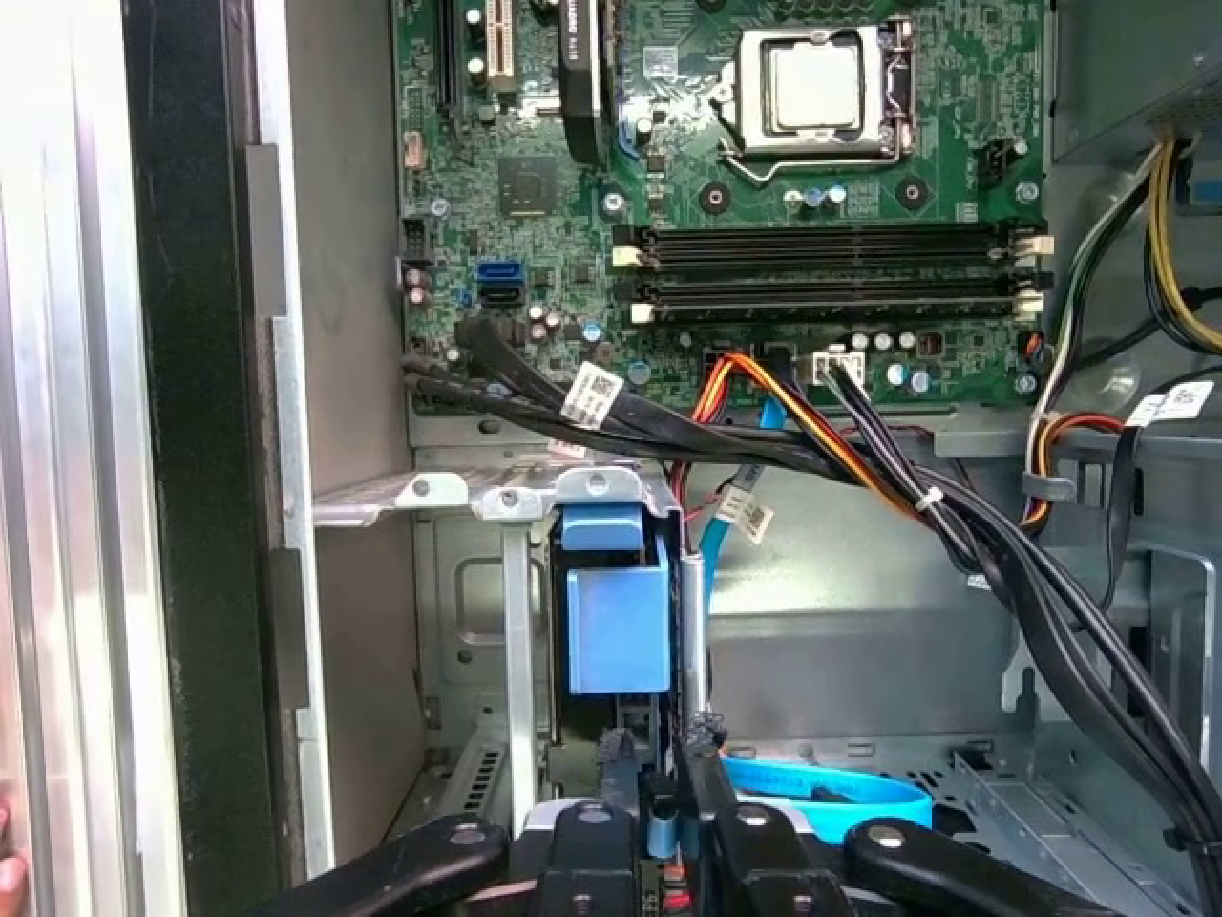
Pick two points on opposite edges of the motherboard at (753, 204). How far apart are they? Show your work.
Physical span ~ 24.3 cm
Edge pixels: (401, 204), (1039, 204)
Span in pixels = 1039 - 401 = 638 px
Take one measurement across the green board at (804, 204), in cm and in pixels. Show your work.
Physical span ~ 24.3 cm
Edge pixels: (401, 204), (1039, 204)
Span in pixels = 1039 - 401 = 638 px
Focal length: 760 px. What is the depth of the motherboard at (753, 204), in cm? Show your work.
Depth = focal length * physical span / span in pixels = 760 * 24.3 / 638 = 28.9 cm
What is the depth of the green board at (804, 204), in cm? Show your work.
Depth = focal length * physical span / span in pixels = 760 * 24.3 / 638 = 28.9 cm
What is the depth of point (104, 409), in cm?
31.5
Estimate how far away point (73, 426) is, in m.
0.32
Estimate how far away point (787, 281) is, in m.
0.28
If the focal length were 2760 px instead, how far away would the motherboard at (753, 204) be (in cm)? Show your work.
Depth = focal length * physical span / span in pixels = 2760 * 24.3 / 638 = 105.1 cm
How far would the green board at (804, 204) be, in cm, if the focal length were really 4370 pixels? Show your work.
Depth = focal length * physical span / span in pixels = 4370 * 24.3 / 638 = 166.4 cm
